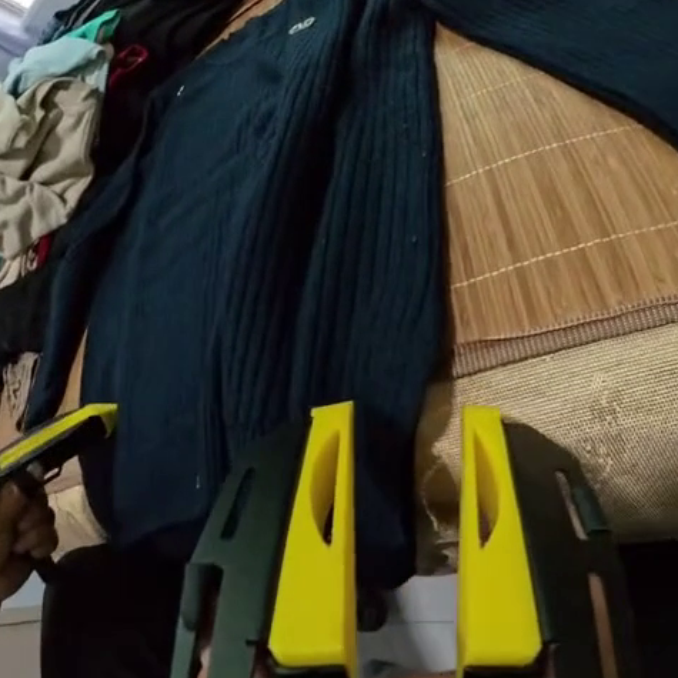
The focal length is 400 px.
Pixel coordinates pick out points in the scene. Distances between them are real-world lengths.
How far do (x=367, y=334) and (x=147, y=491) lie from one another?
249mm

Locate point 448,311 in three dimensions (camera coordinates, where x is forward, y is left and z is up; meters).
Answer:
(0.204, -0.057, 0.015)

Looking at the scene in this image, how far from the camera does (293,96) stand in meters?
0.286

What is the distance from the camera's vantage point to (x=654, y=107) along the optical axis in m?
0.159

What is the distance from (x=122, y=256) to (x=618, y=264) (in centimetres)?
52.2

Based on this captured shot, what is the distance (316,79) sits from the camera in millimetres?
289

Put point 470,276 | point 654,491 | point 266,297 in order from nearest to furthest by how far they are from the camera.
1. point 654,491
2. point 470,276
3. point 266,297

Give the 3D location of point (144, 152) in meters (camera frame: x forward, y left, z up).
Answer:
(0.558, 0.302, 0.295)

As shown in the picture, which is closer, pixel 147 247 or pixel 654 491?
pixel 654 491

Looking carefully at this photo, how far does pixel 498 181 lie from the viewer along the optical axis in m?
0.212

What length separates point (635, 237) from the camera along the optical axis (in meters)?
0.157

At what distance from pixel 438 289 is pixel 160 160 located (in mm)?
493

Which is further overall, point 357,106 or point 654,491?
point 357,106

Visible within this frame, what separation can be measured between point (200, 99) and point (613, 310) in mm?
601

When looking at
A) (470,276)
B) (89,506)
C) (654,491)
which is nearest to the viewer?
(654,491)

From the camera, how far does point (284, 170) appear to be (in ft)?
0.864

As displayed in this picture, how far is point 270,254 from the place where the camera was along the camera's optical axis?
0.254m

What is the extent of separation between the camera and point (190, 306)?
33.4 centimetres

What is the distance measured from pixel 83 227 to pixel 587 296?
634 millimetres

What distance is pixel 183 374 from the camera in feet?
1.022

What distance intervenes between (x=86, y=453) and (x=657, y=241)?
534mm

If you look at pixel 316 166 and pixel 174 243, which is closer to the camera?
pixel 316 166

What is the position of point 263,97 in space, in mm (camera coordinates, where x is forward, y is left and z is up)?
(405, 90, 267)
